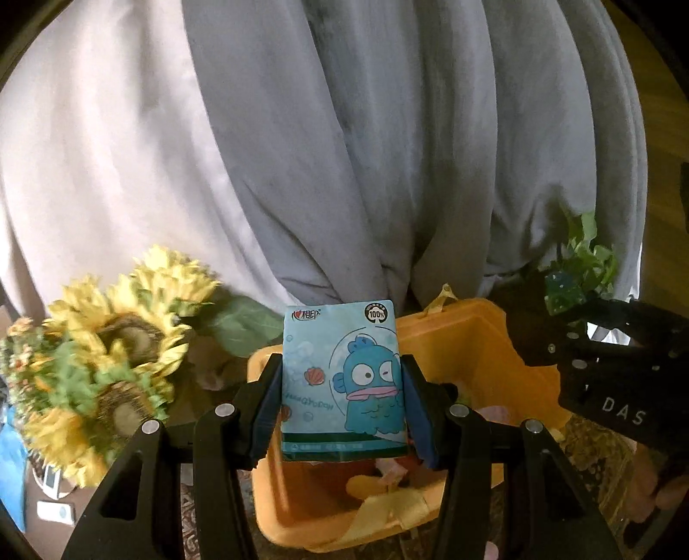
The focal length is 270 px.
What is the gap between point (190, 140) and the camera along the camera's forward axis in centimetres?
24.4

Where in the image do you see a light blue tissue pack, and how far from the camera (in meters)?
[342, 379], 0.104 meters

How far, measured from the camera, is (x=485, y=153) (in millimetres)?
234

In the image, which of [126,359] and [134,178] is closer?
[126,359]

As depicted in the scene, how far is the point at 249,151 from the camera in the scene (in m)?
0.250

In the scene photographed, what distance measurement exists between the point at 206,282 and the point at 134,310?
72mm

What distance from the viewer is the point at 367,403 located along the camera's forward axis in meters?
0.099

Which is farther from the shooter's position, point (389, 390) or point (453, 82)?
point (453, 82)

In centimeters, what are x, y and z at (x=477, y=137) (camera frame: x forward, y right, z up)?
(22.1, 14.6, 16.6)

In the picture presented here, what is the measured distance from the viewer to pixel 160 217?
0.231 m

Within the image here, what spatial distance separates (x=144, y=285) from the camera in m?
0.176

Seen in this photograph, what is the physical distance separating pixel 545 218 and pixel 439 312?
0.851ft

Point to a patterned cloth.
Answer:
[603,465]

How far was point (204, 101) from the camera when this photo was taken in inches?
9.30

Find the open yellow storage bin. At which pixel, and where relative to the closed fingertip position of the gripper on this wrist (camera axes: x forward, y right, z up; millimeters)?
[482, 345], offset (171, 182, -33)

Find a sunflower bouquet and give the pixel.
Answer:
(108, 353)

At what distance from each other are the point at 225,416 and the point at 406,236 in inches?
12.18

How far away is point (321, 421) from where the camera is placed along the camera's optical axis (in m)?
0.096

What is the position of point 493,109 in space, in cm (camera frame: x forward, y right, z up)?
(20.5, 16.9, 20.4)

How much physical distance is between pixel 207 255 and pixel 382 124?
0.786 ft

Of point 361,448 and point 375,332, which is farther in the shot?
point 375,332
